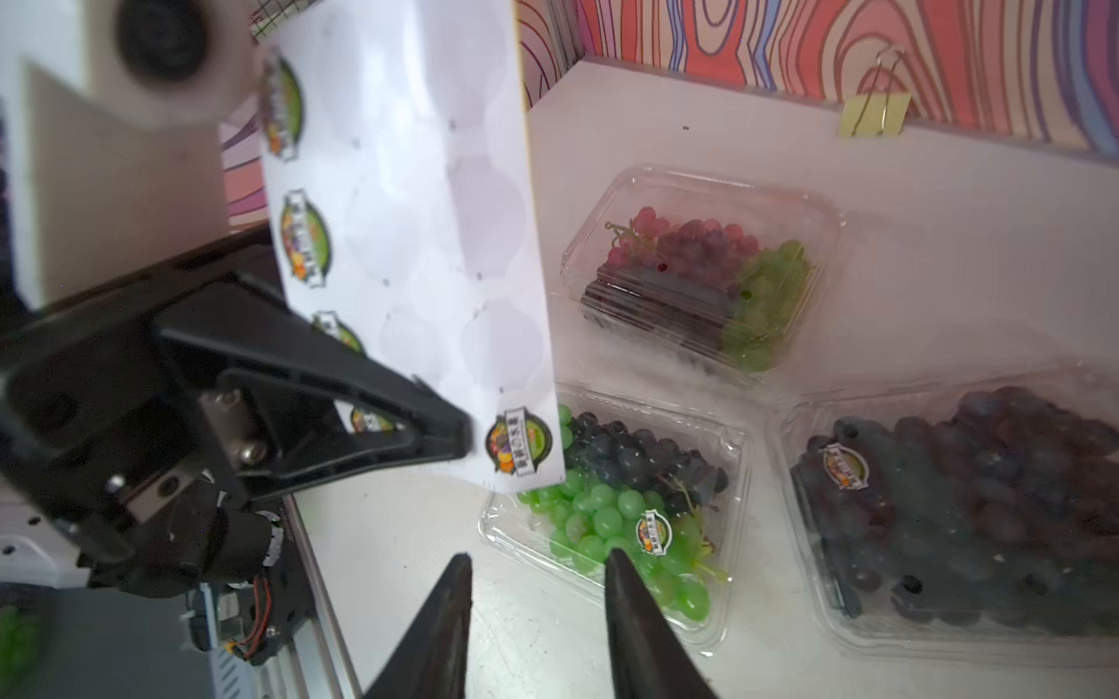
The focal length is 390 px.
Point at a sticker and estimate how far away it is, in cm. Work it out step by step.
Pixel: (518, 440)
Edge pixels: (500, 470), (535, 416)
Size in the image = √((535 − 500)² + (470 − 416)²) = 64 px
Real size ≈ 1.9 cm
Distance = focal length × real size ÷ size in the image = 390 × 1.9 ÷ 64 = 11.6 cm
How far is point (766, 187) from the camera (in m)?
0.417
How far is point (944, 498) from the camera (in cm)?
20.7
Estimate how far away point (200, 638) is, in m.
0.401
